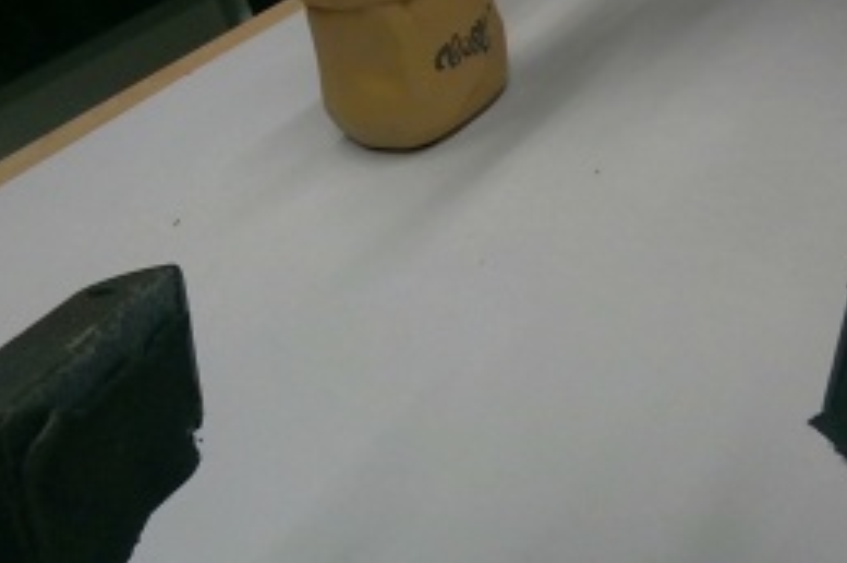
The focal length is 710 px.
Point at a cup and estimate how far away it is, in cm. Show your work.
Position in the image: (407, 44)
Edges: (319, 52), (499, 16)
Span in pixels = √((499 - 319)² + (52 - 16)²) = 184 px
Real span ≈ 7.6 cm
Depth = focal length × real span / span in pixels = 710 × 7.6 / 184 = 29.3 cm
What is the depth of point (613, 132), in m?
0.276
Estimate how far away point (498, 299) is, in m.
0.220
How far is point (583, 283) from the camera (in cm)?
21.7
